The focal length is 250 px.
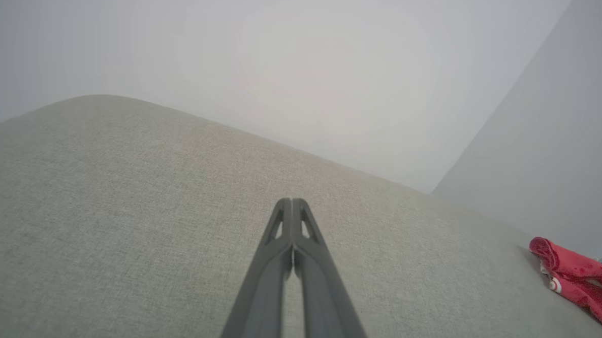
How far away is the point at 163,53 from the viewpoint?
0.574 m

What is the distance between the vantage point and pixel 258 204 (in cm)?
30.0

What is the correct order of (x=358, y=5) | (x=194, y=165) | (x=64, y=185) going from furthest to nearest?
1. (x=358, y=5)
2. (x=194, y=165)
3. (x=64, y=185)

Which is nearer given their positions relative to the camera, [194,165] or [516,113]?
[194,165]

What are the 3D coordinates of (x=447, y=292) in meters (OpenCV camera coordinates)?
(0.170, 0.144, 0.291)

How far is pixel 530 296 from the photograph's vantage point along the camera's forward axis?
34.6 cm

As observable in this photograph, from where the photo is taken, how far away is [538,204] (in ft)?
2.682

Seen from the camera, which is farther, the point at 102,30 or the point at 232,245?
the point at 102,30

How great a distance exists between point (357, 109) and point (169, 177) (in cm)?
50.0

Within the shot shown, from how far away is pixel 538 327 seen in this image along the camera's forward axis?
0.984 feet

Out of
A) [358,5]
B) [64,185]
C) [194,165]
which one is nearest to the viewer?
[64,185]

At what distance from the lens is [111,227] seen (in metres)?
0.214

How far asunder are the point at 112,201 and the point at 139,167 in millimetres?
64

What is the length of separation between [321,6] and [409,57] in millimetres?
234

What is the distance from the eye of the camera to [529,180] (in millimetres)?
775

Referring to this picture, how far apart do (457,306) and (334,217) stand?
16.8 centimetres

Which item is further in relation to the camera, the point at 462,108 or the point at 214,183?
the point at 462,108

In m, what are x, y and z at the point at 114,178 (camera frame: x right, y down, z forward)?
(-0.202, 0.010, 0.261)

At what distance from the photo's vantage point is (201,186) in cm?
29.4

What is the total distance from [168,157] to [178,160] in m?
0.014

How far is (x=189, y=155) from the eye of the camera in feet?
1.121

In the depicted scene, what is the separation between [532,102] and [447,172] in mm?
278

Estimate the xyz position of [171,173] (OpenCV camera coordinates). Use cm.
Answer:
(-15.7, 0.5, 29.6)
